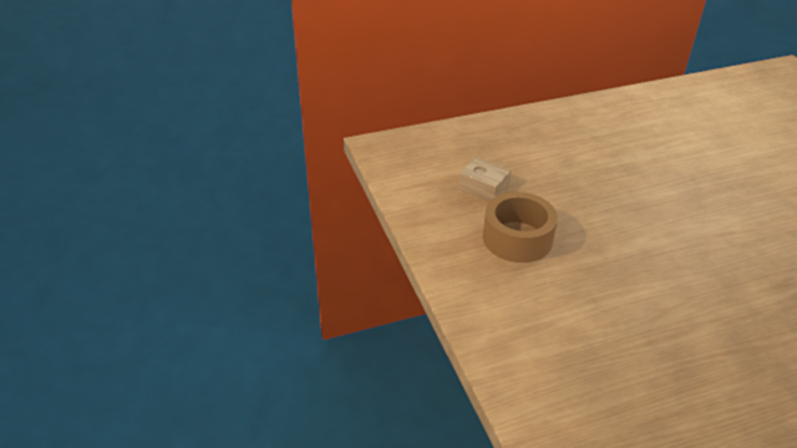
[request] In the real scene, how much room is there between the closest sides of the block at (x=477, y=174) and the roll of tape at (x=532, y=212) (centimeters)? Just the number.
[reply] 3.5
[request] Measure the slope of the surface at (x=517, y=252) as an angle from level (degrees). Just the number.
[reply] 90
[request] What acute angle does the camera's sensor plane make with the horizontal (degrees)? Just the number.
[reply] 49
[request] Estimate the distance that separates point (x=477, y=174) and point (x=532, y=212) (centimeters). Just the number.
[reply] 11.1
